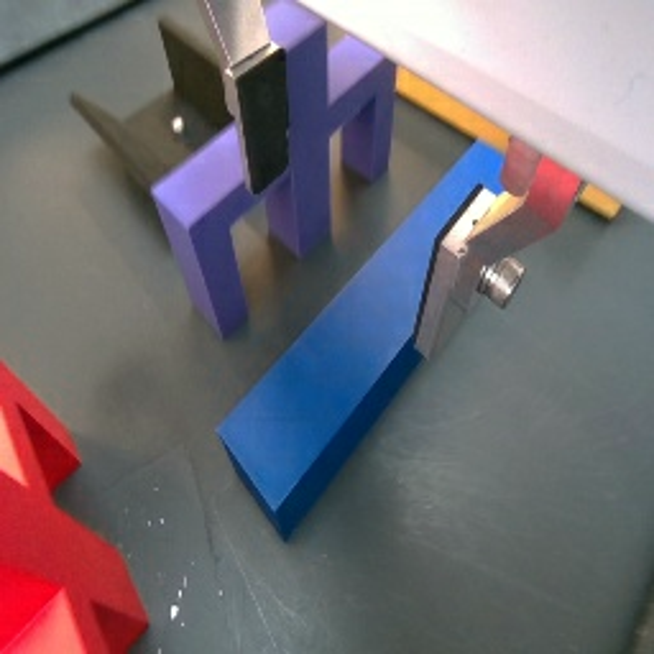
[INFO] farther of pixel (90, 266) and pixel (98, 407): pixel (90, 266)
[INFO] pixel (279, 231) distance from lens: 258 mm
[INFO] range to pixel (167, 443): 204 mm
